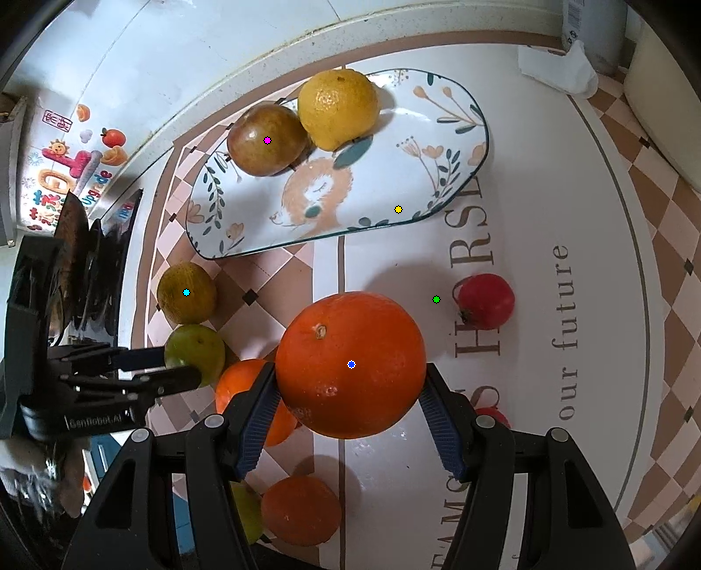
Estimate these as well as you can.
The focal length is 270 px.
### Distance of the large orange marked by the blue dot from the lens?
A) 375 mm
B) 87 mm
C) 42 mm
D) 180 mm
B

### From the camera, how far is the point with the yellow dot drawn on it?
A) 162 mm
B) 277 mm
A

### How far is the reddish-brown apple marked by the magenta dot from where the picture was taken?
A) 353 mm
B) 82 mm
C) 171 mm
C

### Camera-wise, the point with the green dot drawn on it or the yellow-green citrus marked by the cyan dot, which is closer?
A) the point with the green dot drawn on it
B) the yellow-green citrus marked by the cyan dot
A

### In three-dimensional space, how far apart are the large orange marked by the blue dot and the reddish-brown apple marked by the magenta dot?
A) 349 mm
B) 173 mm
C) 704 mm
B

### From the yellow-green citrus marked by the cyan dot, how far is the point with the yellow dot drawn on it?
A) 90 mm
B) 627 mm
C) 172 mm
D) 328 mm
C

